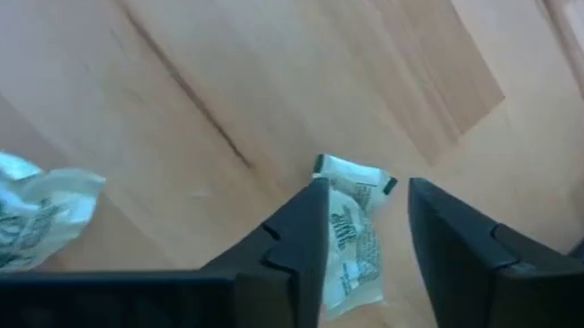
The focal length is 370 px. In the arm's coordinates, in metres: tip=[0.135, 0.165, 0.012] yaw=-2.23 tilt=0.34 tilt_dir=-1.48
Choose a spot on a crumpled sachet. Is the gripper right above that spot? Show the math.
Crumpled sachet: at (28, 218)
Spot straight below the gripper: (355, 179)
Error right in the picture ≈ -0.094 m
Error up in the picture ≈ -0.002 m
Picture right, in the arm's axes = (cos(yaw), sin(yaw)) = (cos(-2.23), sin(-2.23)) = (-0.612, -0.790)
Picture up, in the arm's axes = (-sin(yaw), cos(yaw)) = (0.790, -0.612)
Move = error right · picture right + error up · picture up = -0.094 · (-0.612, -0.790) + (-0.002) · (0.790, -0.612) = (0.056, 0.075) m
New position = tip + move = (0.135, 0.165) + (0.056, 0.075) = (0.191, 0.240) m
Distance to move = √(0.056² + 0.075²) = 0.094 m
Lined up (within 0.02 m)? 0.094 ≥ 0.02, so no
